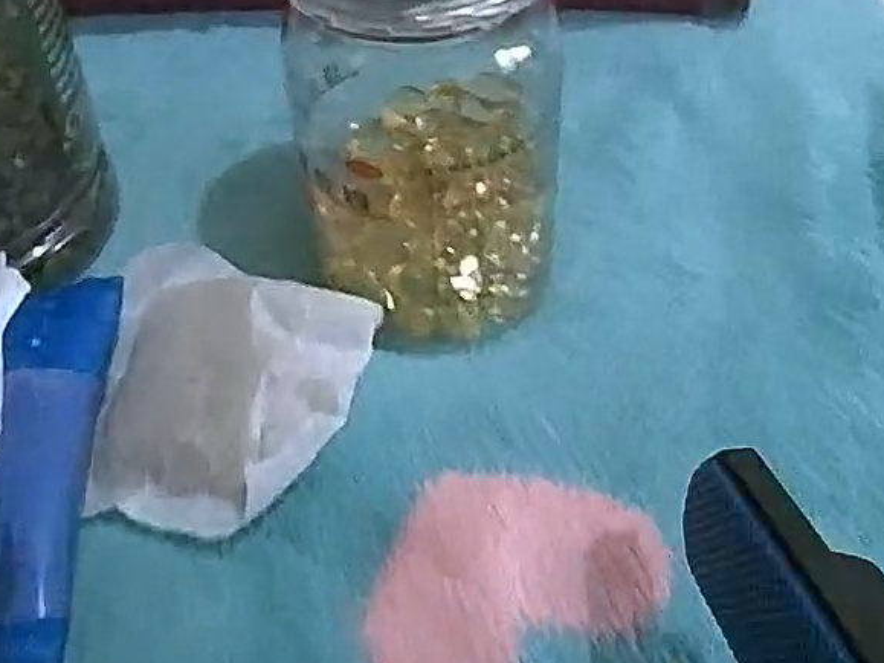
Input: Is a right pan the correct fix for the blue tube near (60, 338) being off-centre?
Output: no
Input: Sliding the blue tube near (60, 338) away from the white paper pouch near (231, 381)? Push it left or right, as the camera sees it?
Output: left
